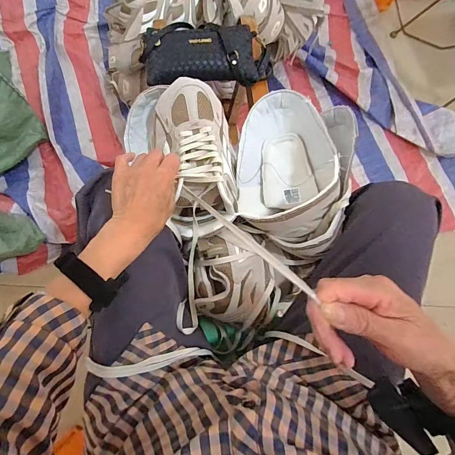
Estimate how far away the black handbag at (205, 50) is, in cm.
61.1
